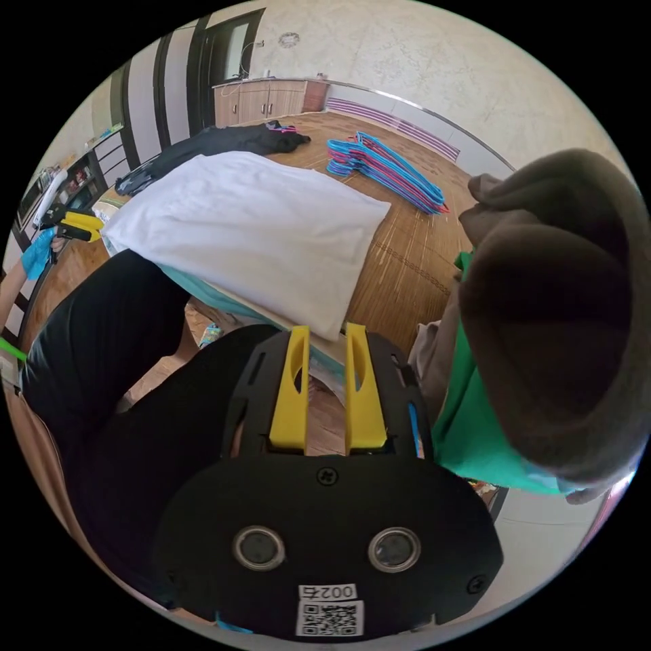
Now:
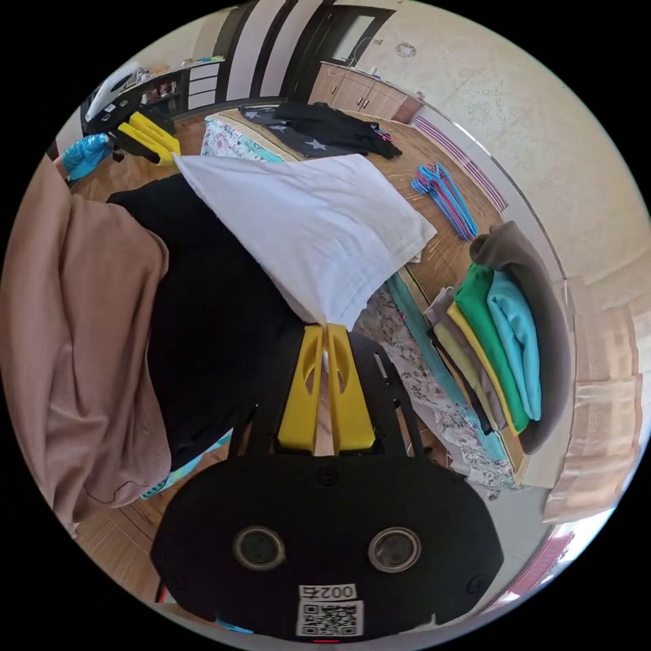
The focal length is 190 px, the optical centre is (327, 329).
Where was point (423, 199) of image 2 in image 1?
[354, 179]
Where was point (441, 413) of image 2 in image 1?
hidden
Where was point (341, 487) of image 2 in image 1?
on the gripper
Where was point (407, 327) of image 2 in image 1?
hidden
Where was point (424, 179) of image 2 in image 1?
[340, 155]
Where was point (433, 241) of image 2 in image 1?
[382, 241]
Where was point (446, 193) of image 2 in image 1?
[383, 162]
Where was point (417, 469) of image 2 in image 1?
on the gripper
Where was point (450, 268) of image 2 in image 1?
[423, 271]
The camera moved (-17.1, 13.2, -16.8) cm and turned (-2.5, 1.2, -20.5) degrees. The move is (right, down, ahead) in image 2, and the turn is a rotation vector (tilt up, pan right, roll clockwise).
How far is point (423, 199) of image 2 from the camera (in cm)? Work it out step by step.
In image 1: (354, 179)
Lens distortion: too large to triangulate
Depth by eye ~ 55.4 cm
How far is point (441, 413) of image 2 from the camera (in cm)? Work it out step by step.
In image 1: hidden, so can't triangulate
Depth by eye ~ 58.1 cm
